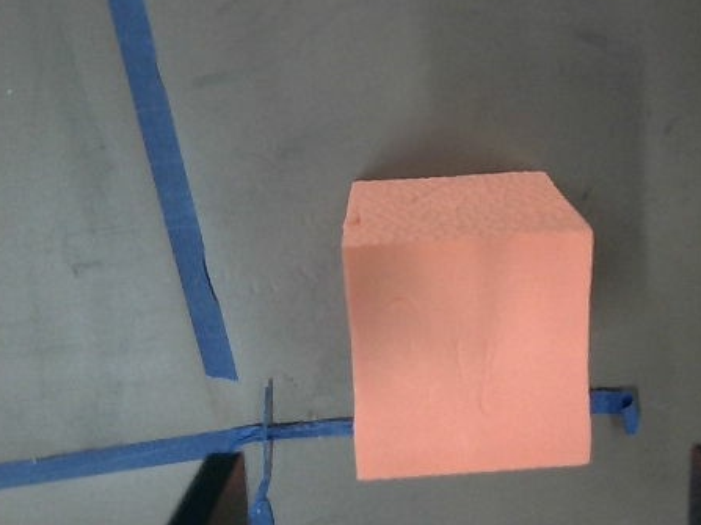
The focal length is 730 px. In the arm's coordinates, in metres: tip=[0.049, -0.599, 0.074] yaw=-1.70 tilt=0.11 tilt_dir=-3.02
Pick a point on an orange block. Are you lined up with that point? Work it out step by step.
Orange block: at (466, 270)
Spot straight below the gripper: (456, 422)
Gap right in the picture ≈ 0.003 m
Gap up in the picture ≈ 0.040 m
Picture right, in the arm's axes = (cos(yaw), sin(yaw)) = (cos(-1.70), sin(-1.70)) = (-0.129, -0.992)
Picture up, in the arm's axes = (-sin(yaw), cos(yaw)) = (0.992, -0.129)
Move = gap right × picture right + gap up × picture up = 0.003 × (-0.129, -0.992) + 0.040 × (0.992, -0.129) = (0.039, -0.008) m
New position = tip + move = (0.049, -0.599) + (0.039, -0.008) = (0.088, -0.607) m
Length of the move = √(0.039² + (-0.008)²) = 0.040 m
Lined up (within 0.02 m)? 0.040 ≥ 0.02, so no
